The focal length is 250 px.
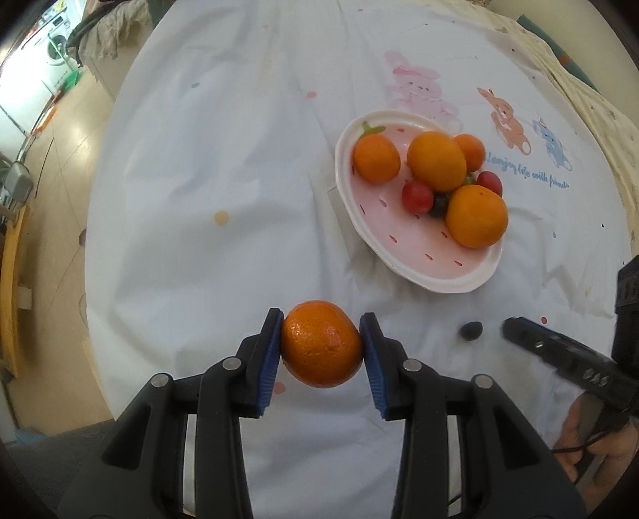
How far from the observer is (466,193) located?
0.630 ft

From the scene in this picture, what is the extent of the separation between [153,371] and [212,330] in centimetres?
6.1

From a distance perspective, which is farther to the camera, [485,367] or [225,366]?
[485,367]

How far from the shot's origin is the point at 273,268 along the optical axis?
0.169m

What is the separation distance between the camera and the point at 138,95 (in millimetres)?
173

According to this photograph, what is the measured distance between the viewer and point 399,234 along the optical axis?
0.688 feet

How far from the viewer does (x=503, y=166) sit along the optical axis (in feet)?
0.819

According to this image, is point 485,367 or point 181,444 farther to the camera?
point 485,367

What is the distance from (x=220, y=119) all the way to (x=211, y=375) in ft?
0.697

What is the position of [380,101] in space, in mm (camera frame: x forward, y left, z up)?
(243, -70, 182)

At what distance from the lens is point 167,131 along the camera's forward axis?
176mm

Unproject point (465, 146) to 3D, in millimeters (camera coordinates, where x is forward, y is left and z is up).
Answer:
(203, -149, 113)

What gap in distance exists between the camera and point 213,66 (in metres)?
0.206

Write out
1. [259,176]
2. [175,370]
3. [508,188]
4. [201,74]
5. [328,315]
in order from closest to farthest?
[328,315] < [175,370] < [259,176] < [201,74] < [508,188]

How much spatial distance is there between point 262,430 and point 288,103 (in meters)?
0.280

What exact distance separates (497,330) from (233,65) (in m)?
0.418

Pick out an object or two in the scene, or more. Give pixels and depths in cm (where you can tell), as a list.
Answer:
- tablecloth (224, 168): 17.6 cm
- bright orange mandarin (322, 344): 9.7 cm
- plate (403, 256)

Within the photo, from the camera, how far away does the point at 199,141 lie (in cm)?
17.9
